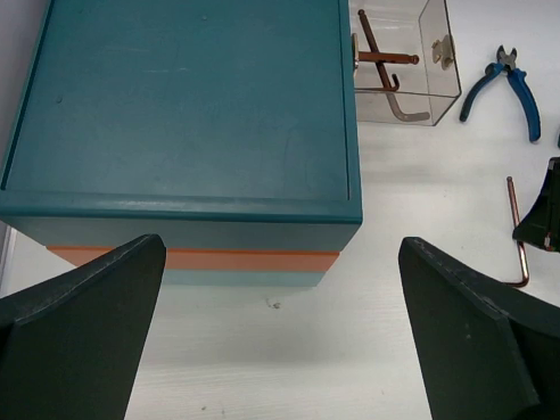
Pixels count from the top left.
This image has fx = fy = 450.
viewer distance to the spot at x=264, y=95: 306 millimeters.
viewer distance to the spot at x=430, y=32: 518 millimeters.
viewer distance to the spot at x=190, y=128: 293 millimeters.
viewer distance to the spot at x=283, y=206: 279 millimeters.
viewer distance to the spot at x=396, y=98: 440 millimeters.
viewer distance to the spot at x=19, y=405: 75 millimeters.
sensor-to-spot at x=54, y=367 distance: 85 millimeters.
spatial distance the spot at x=396, y=98 to the spot at x=190, y=128: 236 millimeters.
